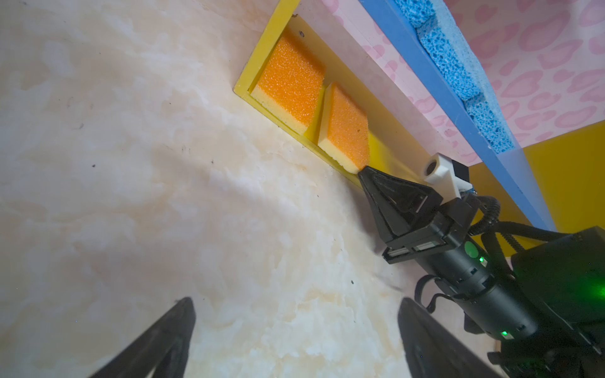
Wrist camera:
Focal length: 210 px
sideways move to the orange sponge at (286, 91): 0.5 cm to the left
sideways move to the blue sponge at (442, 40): 11.0 cm to the right
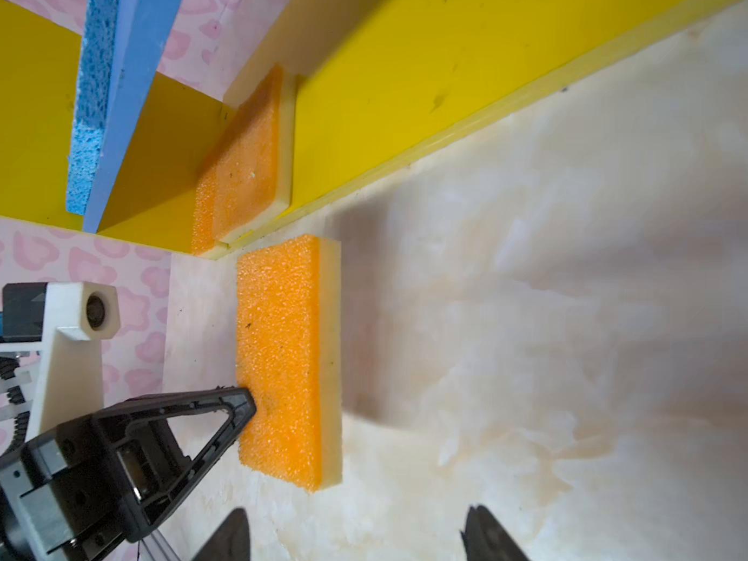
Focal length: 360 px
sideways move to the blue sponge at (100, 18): 14.7 cm to the left
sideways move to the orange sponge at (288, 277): 3.3 cm to the left
